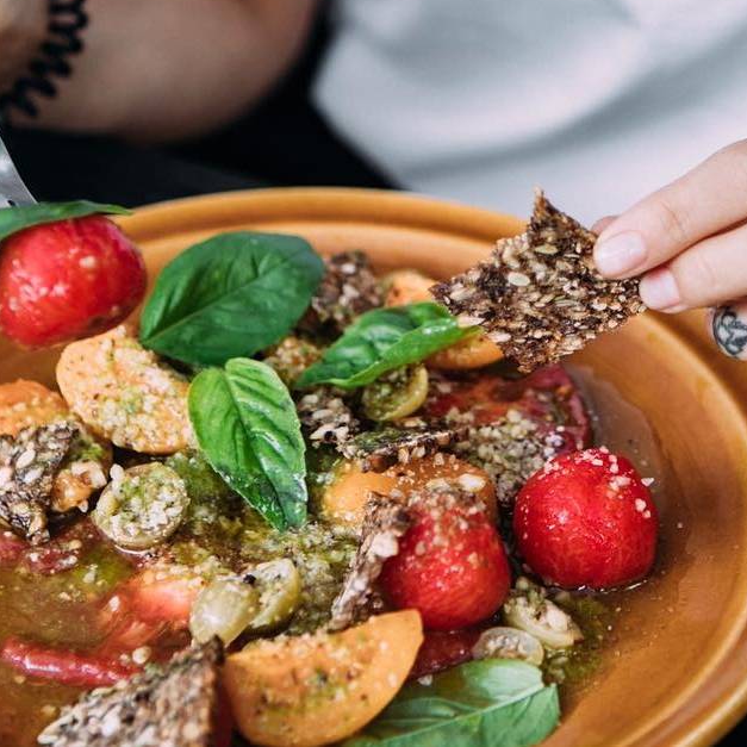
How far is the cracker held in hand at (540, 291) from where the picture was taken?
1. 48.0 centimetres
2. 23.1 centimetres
1. 48.0 centimetres
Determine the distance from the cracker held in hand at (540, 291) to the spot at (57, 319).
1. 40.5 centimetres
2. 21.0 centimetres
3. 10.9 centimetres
3. 10.9 centimetres
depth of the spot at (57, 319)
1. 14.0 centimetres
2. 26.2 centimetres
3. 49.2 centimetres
3. 49.2 centimetres
